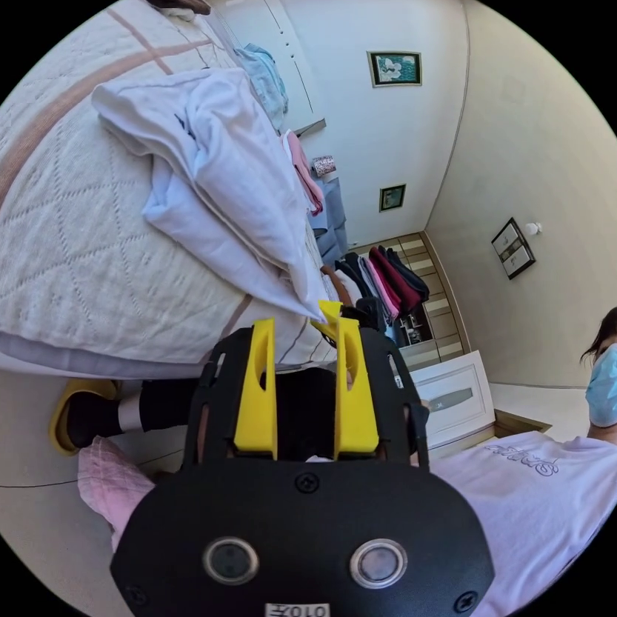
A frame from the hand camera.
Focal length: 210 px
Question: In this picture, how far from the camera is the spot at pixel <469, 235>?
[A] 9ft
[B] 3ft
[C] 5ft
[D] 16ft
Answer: [A] 9ft

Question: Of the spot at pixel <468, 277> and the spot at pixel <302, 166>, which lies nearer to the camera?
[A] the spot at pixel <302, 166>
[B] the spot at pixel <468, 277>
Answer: [A] the spot at pixel <302, 166>

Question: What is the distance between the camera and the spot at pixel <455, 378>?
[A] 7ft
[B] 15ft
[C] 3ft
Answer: [A] 7ft

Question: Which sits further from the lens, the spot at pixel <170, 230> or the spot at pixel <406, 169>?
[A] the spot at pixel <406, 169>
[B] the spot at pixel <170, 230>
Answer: [A] the spot at pixel <406, 169>

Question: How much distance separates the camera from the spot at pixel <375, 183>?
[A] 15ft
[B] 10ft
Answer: [B] 10ft

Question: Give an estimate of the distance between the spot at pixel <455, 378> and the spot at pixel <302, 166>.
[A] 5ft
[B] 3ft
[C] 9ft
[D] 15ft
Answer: [C] 9ft

